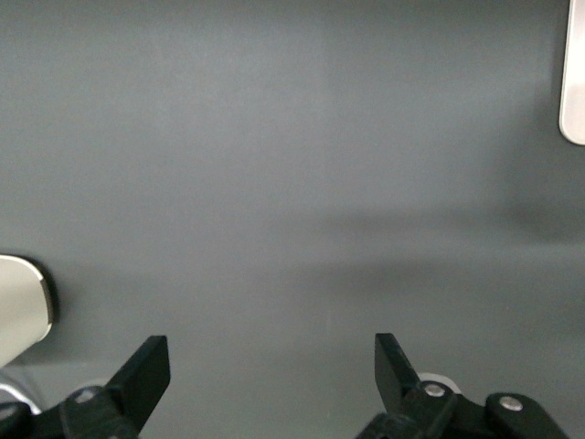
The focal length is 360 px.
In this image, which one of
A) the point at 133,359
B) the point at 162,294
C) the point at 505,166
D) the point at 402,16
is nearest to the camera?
the point at 133,359

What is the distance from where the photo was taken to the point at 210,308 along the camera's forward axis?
1.711 feet

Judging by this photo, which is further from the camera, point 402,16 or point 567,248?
point 567,248

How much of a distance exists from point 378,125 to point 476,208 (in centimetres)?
17.7

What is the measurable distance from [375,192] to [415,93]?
5.31 inches

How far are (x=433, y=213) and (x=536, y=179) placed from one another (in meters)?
0.14

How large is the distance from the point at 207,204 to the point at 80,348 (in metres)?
0.31

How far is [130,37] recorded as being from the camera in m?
0.44

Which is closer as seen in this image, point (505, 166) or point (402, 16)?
point (402, 16)

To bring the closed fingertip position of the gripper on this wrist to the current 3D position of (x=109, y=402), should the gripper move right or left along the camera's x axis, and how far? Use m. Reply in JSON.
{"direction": "left", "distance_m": 0.045}

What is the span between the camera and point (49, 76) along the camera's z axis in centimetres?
45.0

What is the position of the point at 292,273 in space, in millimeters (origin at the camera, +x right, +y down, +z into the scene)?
(-3, 71, 507)

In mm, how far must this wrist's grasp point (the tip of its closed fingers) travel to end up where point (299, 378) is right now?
422

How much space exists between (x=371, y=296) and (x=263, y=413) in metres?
0.26

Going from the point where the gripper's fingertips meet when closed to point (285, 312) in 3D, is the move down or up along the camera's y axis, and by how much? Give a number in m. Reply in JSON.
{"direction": "down", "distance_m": 0.068}

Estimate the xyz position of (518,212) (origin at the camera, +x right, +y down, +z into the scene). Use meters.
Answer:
(0.307, -0.015, 0.482)

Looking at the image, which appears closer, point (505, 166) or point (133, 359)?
point (133, 359)

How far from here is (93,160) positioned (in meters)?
0.47

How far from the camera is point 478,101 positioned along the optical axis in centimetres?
45.0

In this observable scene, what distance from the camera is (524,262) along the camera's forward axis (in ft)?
1.64

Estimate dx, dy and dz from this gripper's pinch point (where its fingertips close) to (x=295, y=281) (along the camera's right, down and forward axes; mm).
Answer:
(11, 21, 346)

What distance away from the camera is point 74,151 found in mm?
471

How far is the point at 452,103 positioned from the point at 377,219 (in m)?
0.18

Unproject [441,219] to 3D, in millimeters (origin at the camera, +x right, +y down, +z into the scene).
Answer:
(200, -6, 486)

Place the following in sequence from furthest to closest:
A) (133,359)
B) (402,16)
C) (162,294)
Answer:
(162,294), (402,16), (133,359)

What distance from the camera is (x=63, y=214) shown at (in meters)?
0.49

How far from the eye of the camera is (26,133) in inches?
18.34
